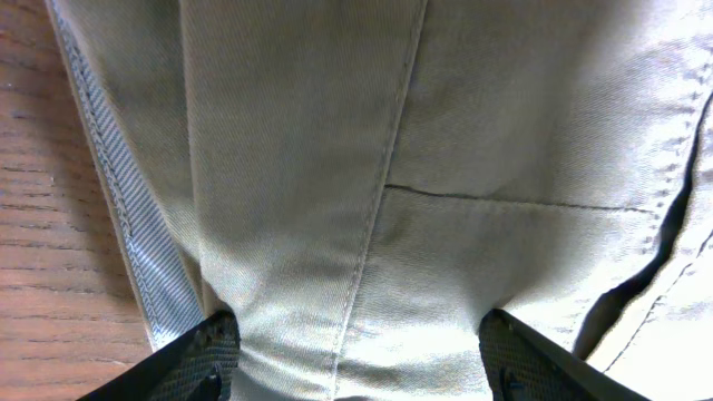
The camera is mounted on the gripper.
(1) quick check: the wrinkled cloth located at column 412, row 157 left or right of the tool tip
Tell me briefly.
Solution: Easy: right.
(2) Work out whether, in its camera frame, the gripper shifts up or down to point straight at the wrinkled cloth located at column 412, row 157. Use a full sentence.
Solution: It has to go up to point at the wrinkled cloth located at column 412, row 157.
